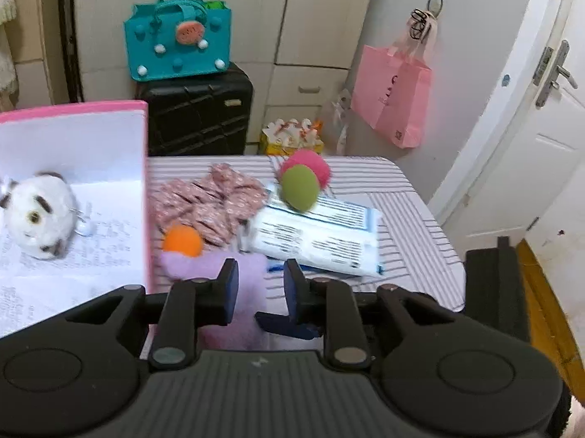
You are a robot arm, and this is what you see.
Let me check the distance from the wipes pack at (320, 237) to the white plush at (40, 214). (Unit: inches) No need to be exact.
Somewhere around 11 in.
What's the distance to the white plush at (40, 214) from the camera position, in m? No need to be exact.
Depth: 0.23 m.
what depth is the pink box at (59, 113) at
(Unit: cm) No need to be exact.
Somewhere near 27 cm.
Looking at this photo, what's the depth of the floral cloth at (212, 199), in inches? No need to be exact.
The camera is 13 in from the floral cloth at (212, 199).
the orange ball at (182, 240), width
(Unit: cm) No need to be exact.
About 4 cm across.
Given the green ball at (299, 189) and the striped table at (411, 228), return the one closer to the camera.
The green ball is nearer.
